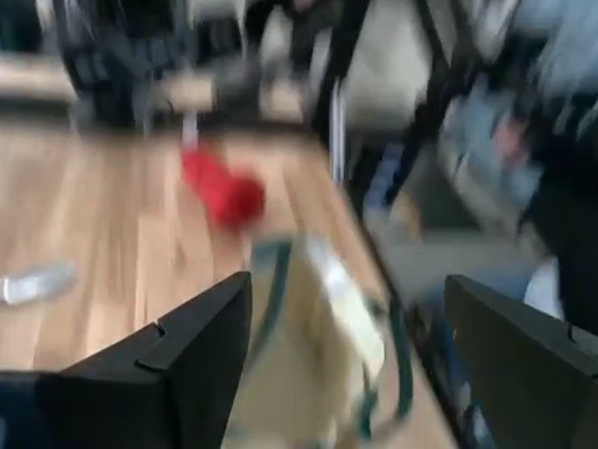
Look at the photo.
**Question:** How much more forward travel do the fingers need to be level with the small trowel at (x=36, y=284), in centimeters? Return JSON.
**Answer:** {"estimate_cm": 28.3}

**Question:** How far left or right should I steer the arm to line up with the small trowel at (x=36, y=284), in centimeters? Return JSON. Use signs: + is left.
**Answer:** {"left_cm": 30.9}

